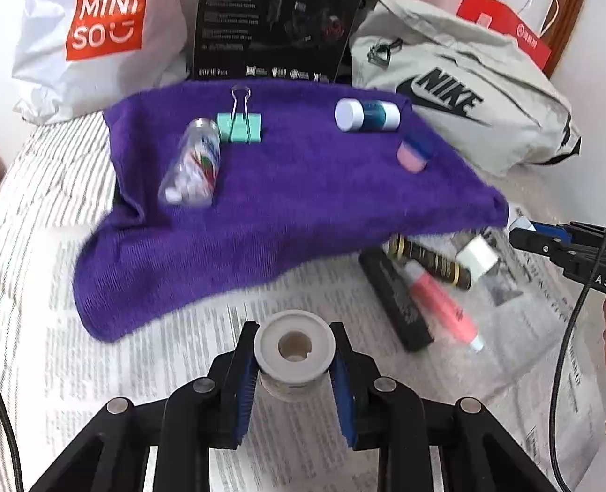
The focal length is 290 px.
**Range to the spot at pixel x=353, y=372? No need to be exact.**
8 centimeters

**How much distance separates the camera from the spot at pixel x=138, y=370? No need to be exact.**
13 centimeters

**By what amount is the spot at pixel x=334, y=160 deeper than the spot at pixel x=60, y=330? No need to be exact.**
14 centimeters

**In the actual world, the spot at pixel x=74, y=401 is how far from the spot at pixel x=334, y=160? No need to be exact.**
28 centimeters

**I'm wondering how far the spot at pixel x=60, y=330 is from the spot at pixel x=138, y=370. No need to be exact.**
6 centimeters

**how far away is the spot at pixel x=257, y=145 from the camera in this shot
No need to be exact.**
25 centimeters

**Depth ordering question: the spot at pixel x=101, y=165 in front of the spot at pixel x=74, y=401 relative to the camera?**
no

